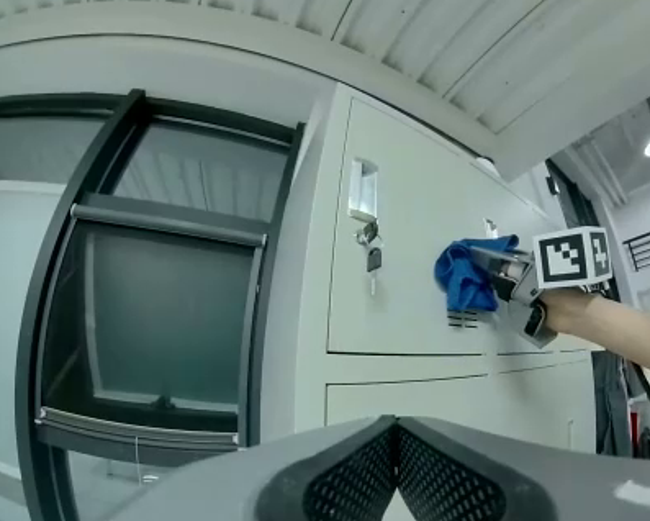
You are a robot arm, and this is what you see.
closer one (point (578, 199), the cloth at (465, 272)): cloth at (465, 272)
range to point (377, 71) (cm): 118
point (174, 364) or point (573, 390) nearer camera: point (573, 390)
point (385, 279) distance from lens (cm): 29
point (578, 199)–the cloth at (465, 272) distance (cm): 560
